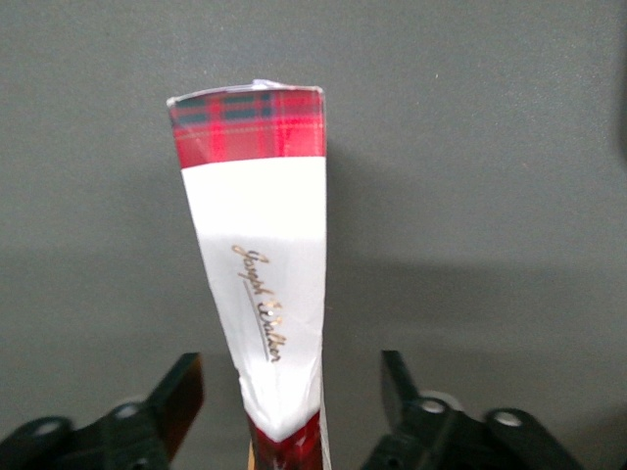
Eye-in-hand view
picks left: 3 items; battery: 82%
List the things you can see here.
A red and white package, two black gripper fingers and a plain grey surface.
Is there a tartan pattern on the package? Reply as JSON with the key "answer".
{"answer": "yes"}
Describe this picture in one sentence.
A white package with a red tartan band and gold script lettering sits against a grey surface, with a black gripper's two fingers reaching in from below.
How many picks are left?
There are 3 items left to pick.
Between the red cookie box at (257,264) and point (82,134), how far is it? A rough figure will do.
about 0.16 meters
